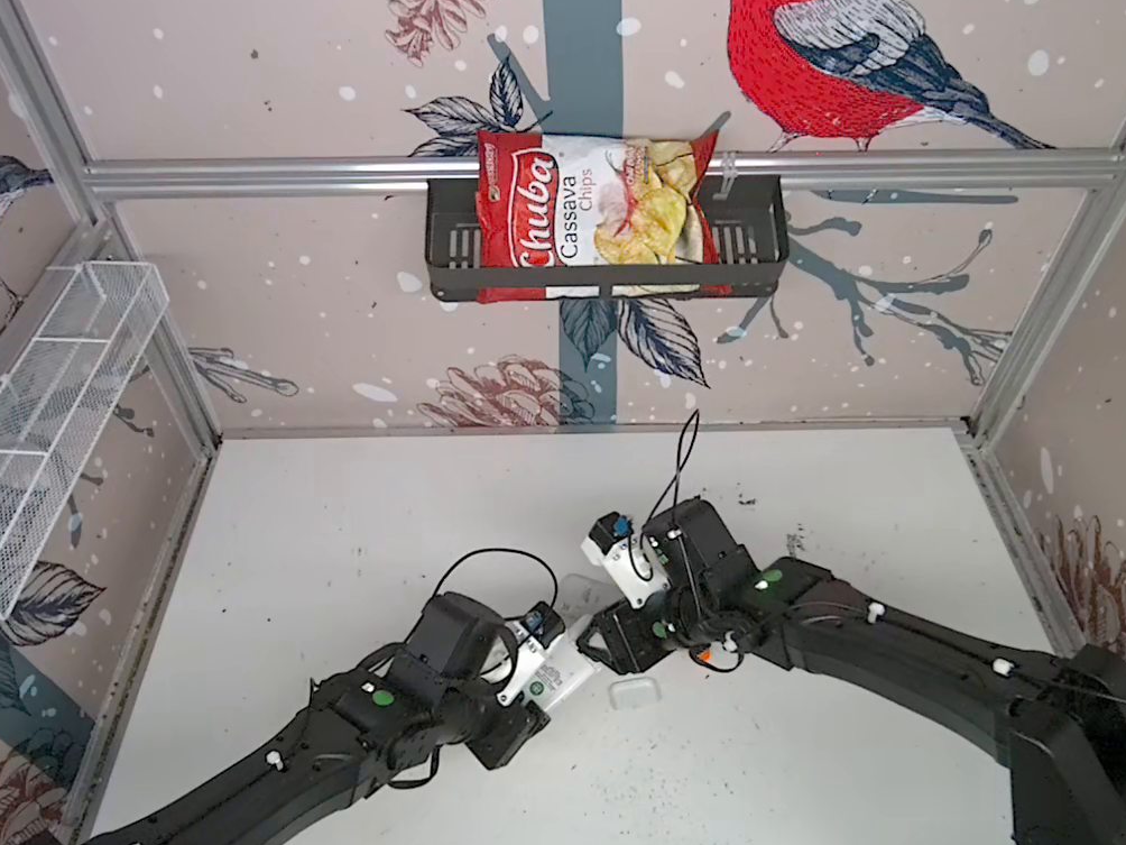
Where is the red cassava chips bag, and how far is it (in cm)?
(547, 201), 88.5 cm
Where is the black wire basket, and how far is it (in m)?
(753, 232), 0.960 m
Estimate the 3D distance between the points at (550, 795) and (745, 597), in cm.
37.2
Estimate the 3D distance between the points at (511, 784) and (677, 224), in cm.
63.1
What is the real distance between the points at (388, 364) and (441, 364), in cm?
7.8
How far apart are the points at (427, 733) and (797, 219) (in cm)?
78.9
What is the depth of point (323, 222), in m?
1.03
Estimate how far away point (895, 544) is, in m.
1.10
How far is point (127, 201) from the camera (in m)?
0.99
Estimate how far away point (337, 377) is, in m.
1.21
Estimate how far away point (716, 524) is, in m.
0.70
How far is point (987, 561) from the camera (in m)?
1.09
